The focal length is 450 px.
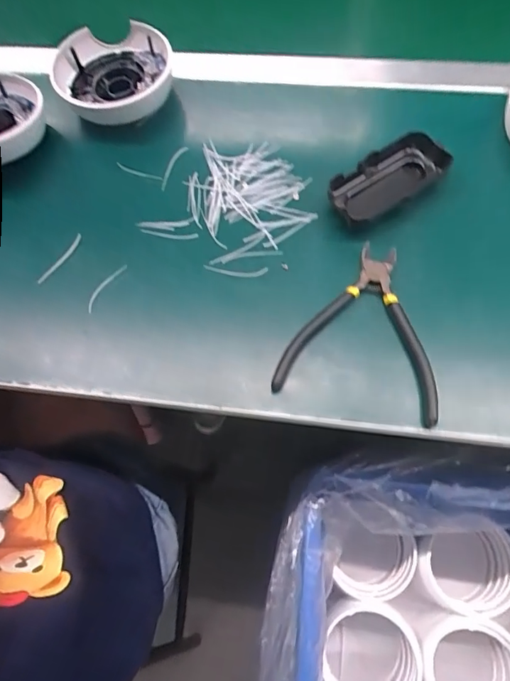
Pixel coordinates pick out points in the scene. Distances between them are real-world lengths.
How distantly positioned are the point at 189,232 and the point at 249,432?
2.248 ft

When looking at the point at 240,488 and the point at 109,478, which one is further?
the point at 240,488

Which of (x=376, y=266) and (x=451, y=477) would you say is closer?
(x=376, y=266)

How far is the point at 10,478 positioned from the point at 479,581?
581mm

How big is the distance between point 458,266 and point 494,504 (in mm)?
254

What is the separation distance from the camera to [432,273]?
17.29 inches

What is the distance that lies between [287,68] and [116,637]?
0.589 meters

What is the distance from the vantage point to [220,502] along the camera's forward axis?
1.002m

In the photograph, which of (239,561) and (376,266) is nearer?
(376,266)

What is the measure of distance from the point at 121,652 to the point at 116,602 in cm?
3.8

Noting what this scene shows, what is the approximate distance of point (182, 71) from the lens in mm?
525

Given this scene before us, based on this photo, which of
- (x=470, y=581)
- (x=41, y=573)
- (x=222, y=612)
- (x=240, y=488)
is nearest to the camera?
(x=41, y=573)

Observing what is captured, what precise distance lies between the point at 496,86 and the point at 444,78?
0.168 feet

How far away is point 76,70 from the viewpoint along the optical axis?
1.539ft

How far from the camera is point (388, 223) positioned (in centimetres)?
40.5

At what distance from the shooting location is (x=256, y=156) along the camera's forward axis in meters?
0.427

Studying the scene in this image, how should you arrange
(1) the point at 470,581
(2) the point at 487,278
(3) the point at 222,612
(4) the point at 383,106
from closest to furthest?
(2) the point at 487,278
(4) the point at 383,106
(1) the point at 470,581
(3) the point at 222,612

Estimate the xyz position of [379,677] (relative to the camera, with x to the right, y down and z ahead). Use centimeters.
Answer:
(15.4, 41.5, 55.9)

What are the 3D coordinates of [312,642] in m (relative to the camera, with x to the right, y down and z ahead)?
(0.054, 0.282, 0.424)

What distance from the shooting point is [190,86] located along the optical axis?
1.655ft

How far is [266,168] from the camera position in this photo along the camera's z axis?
1.393 feet

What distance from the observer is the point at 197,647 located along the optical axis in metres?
0.926

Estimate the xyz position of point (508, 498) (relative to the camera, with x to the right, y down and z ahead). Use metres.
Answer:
(0.264, 0.164, 0.471)
